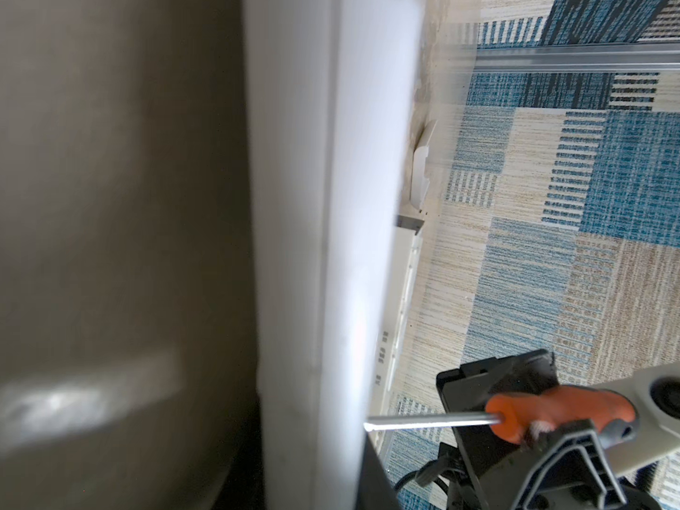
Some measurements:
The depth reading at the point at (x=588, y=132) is 649 millimetres.
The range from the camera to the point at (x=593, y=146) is 649 millimetres.
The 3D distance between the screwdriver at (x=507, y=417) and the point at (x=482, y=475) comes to 44 millimetres.
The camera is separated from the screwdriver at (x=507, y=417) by 173 millimetres.
